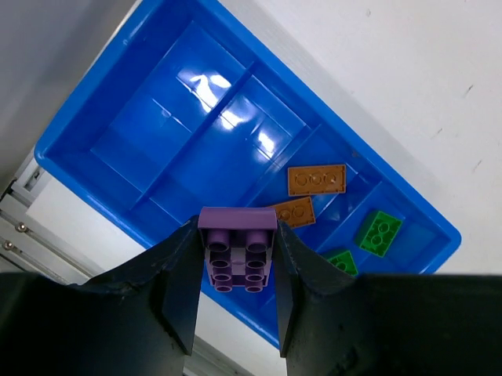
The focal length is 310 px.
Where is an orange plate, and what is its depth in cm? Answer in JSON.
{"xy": [312, 179], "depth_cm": 33.9}
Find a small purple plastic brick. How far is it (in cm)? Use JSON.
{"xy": [238, 234], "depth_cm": 13.1}
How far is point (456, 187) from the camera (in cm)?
36.2
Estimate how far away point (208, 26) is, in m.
0.285
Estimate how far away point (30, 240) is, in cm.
36.6
